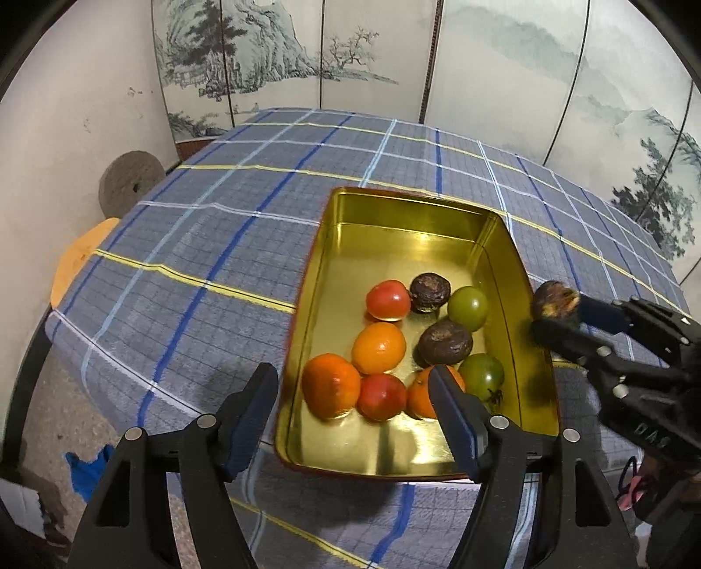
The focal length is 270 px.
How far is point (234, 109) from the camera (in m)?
1.034
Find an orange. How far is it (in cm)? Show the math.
Position in the image: (380, 344)
Endpoints: (363, 330), (393, 368)
Size in the image = sqrt((393 - 363)^2 + (368 - 330)^2) = 48 px
Physical size ≈ 3.2 cm
Depth = focal length * physical size / size in the image = 270 * 3.2 / 48 = 18.0 cm
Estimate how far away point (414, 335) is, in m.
0.210
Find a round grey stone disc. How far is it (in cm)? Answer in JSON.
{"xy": [135, 172], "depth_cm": 100.1}
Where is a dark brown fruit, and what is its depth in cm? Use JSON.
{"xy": [429, 291], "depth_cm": 20.9}
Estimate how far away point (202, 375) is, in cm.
17.8
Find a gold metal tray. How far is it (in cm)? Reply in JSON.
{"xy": [373, 236], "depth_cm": 27.2}
